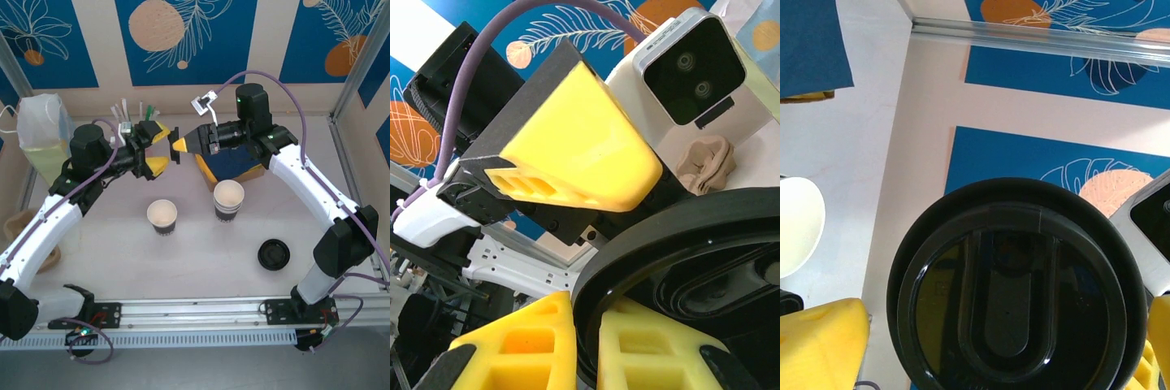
Are the gripper and the loose black lid seen at (1014, 292) aligned to within 0.02 m?
(1) No
(2) Yes
2
